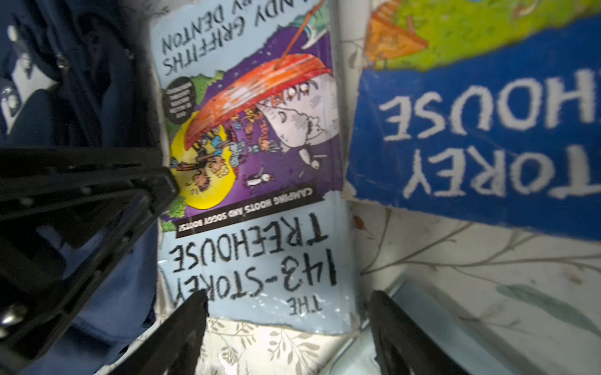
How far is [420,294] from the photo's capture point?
4.20 inches

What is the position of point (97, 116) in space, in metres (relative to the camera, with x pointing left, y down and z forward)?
(0.165, -0.053, 0.180)

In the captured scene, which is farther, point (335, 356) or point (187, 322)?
point (335, 356)

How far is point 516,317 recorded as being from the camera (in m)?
0.09

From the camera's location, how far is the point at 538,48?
0.233 feet

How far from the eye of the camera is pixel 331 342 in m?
0.13

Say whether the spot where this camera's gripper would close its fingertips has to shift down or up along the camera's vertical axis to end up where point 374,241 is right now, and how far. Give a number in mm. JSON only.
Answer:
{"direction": "up", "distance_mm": 20}

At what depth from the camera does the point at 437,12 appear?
0.265ft

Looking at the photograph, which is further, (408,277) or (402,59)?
(408,277)

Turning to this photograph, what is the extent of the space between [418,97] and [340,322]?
0.10 metres

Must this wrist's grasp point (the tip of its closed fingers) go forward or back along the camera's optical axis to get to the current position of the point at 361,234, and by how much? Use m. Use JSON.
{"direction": "forward", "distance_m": 0.027}

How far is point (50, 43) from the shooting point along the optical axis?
183 mm

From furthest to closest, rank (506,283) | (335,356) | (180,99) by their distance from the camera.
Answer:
(180,99) → (335,356) → (506,283)

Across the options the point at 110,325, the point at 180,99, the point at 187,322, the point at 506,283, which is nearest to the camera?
the point at 187,322

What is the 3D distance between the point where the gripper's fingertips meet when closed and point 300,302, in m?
0.02

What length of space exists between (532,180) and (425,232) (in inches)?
1.81

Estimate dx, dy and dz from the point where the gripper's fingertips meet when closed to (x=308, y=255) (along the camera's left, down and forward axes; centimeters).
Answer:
(-1.0, -1.4, 1.7)

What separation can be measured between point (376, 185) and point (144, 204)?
0.11m

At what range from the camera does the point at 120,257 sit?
0.316 feet

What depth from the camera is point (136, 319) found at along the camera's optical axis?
0.18 m

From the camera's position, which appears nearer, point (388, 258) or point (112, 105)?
point (388, 258)

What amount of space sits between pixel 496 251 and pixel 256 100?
13.9 centimetres

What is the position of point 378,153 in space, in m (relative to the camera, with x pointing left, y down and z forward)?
(-0.036, -0.011, 0.086)

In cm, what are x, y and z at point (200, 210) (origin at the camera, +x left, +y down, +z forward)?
(6.0, 1.8, 13.9)

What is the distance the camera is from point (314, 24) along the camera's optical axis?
113 millimetres

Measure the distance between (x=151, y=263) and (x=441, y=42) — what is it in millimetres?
213

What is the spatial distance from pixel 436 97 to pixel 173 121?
155 millimetres
